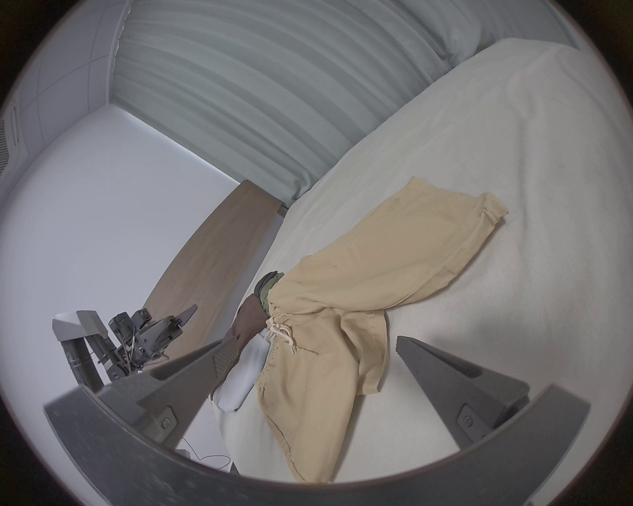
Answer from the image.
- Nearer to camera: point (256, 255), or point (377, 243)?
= point (377, 243)
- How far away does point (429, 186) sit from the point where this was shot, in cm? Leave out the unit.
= 25.0
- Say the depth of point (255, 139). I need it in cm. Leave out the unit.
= 105.7
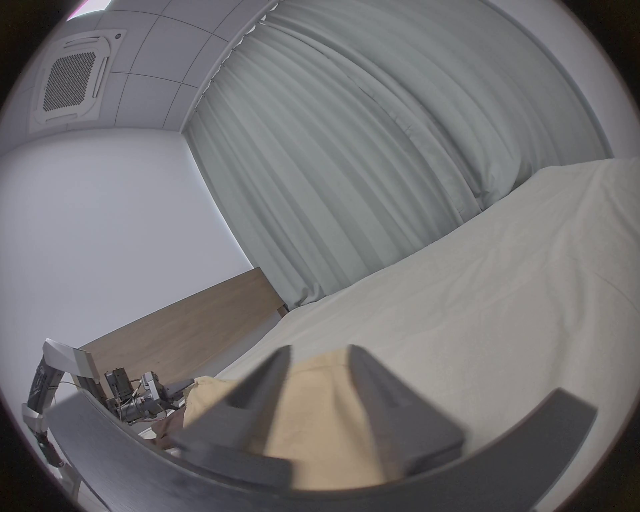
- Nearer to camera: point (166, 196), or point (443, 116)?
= point (443, 116)
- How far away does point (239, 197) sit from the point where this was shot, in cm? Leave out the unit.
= 132.8
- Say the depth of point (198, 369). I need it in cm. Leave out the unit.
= 72.8
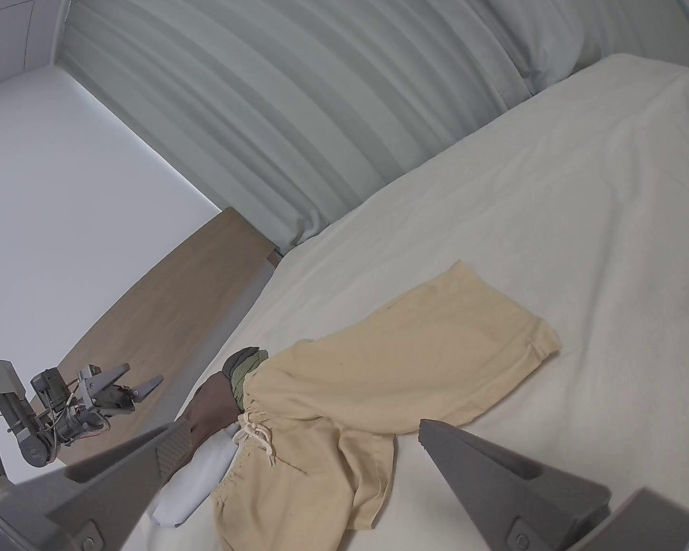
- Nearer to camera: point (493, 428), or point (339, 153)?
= point (493, 428)
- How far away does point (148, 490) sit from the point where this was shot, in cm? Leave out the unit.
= 4.3
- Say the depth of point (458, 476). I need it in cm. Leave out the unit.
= 6.6
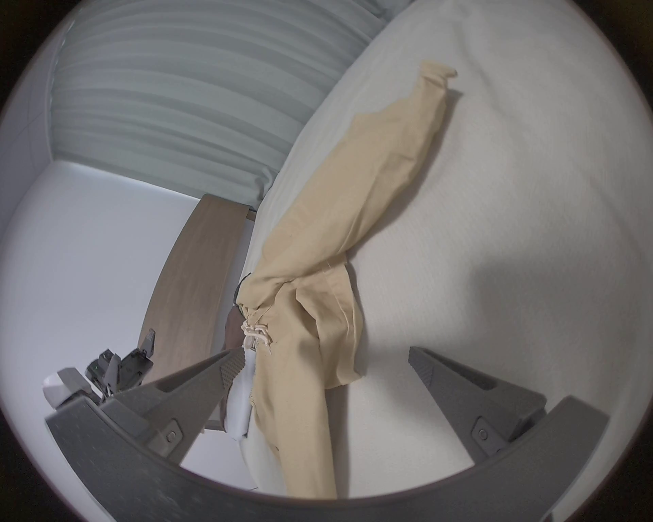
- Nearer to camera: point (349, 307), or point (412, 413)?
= point (412, 413)
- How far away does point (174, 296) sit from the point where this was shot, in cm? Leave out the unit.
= 76.9
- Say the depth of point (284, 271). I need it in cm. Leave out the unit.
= 17.4
